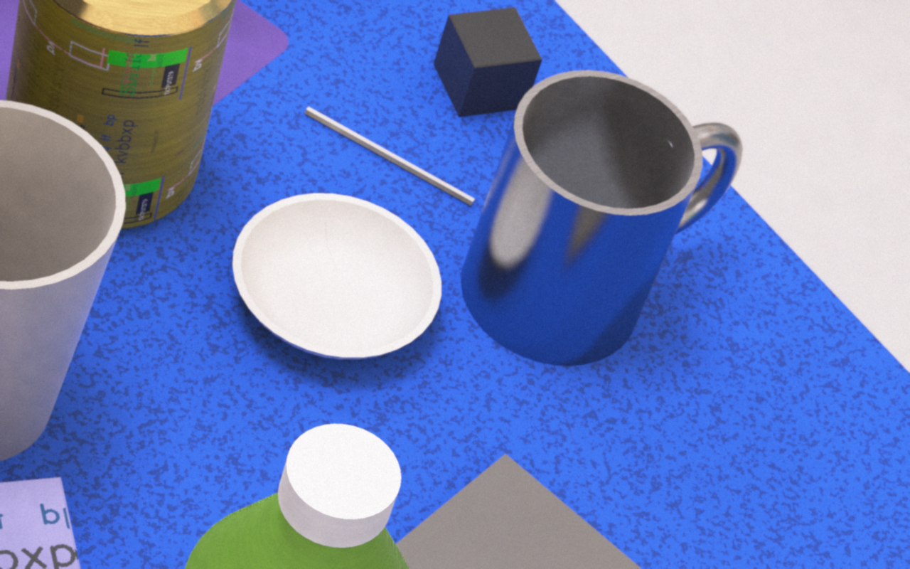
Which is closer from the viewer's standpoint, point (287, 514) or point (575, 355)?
point (287, 514)

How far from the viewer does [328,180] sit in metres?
1.042

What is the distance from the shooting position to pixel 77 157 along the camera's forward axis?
2.911 feet

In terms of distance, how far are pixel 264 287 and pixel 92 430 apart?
0.090 metres

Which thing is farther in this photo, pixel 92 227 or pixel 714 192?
pixel 714 192

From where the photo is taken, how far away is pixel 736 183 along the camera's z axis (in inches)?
84.44

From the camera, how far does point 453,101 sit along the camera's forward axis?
1.081 metres

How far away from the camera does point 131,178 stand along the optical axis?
977 millimetres

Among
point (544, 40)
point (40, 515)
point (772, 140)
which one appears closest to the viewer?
point (40, 515)

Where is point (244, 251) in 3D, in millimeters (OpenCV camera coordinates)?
(-76, -12, 989)

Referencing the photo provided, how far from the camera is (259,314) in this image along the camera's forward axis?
0.969m

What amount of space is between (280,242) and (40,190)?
0.127 meters

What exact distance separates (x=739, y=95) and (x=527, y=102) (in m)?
1.260

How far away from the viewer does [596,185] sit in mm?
1028

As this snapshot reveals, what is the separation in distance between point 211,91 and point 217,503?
0.490ft

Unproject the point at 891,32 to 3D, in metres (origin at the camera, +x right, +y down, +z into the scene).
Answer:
(0.368, -0.212, 2.301)

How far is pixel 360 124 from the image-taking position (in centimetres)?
106.5
